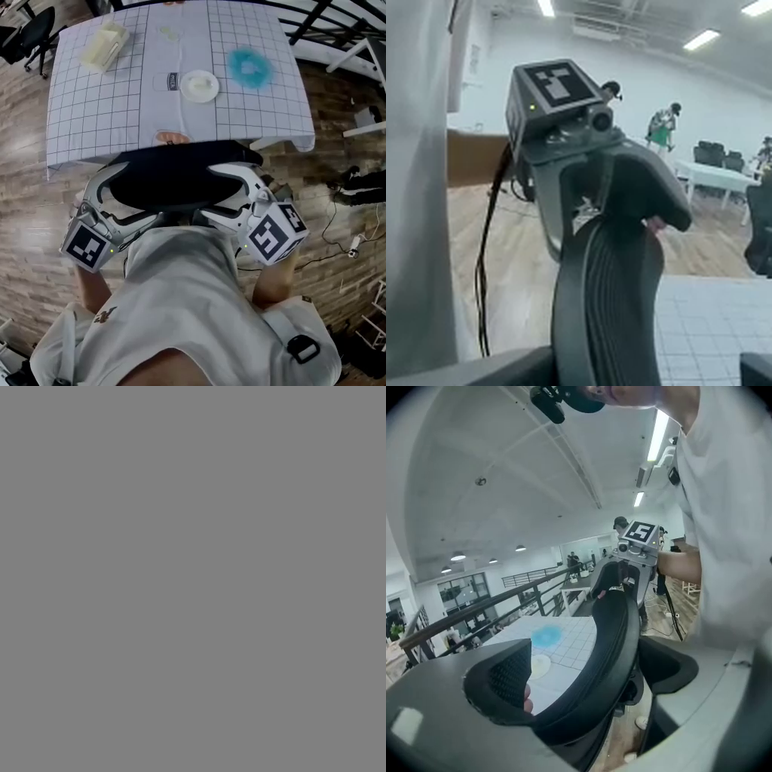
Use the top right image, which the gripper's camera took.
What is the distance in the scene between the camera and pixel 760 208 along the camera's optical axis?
2.07m

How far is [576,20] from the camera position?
586.4 cm

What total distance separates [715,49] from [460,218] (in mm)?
6691

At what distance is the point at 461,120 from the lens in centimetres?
613.3

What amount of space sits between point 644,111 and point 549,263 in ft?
16.34

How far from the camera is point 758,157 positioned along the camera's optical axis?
5744mm

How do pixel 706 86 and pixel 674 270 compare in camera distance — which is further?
pixel 706 86

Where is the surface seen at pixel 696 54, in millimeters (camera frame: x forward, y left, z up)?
(5952, -2729, 3523)

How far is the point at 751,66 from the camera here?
18.953ft

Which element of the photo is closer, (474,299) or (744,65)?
(474,299)

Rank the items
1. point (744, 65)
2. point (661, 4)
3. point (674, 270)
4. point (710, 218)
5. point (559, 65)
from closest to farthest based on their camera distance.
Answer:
point (559, 65), point (674, 270), point (710, 218), point (661, 4), point (744, 65)

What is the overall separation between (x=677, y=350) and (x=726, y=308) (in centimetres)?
30.3

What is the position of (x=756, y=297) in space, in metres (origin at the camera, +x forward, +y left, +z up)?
(0.842, -0.674, -0.403)

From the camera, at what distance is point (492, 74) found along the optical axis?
6620 mm

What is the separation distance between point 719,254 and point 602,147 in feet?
11.28

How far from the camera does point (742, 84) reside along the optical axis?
5.93m

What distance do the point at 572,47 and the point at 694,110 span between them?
10.963ft

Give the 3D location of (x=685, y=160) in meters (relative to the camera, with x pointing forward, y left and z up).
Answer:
(6.433, -2.637, 0.879)

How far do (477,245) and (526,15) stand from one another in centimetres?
601.6

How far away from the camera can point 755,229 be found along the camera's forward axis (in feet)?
6.72

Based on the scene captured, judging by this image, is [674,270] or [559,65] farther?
[674,270]

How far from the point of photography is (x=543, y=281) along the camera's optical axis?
230.3 cm

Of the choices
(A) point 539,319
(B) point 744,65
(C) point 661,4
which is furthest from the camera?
(B) point 744,65
